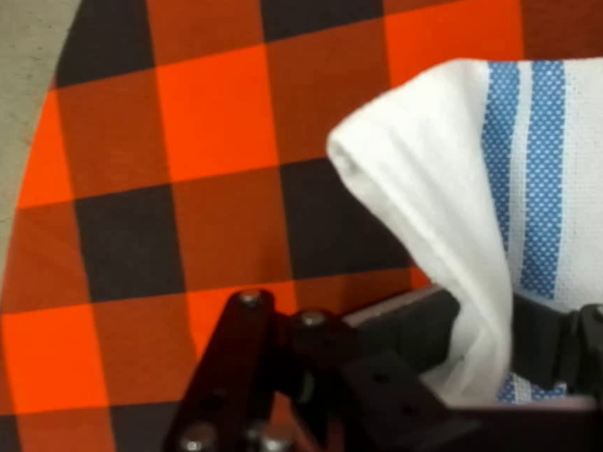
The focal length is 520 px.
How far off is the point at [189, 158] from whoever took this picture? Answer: It's roughly 19.5 cm from the lens.
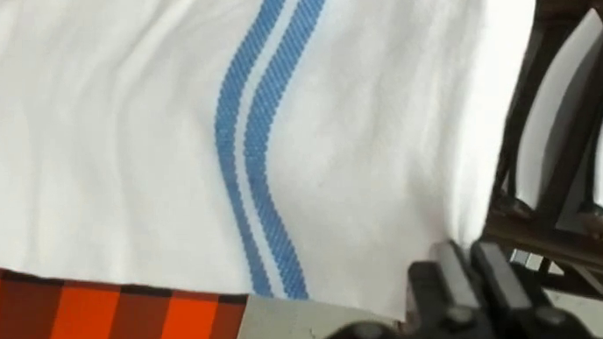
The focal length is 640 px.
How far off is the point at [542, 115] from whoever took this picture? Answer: It's roughly 109.6 cm from the lens.
